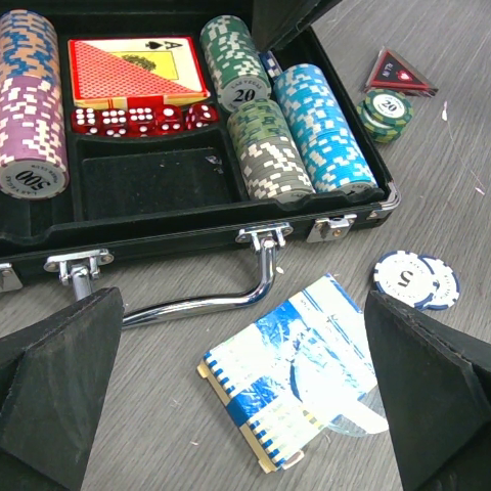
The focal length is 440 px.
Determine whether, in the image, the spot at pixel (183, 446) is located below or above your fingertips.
The spot at pixel (183, 446) appears below the fingertips in the image.

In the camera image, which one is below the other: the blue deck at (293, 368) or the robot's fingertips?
The blue deck at (293, 368) appears below the robot's fingertips in the camera image.

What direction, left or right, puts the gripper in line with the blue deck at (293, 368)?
Relative to the gripper, the blue deck at (293, 368) is on the right.

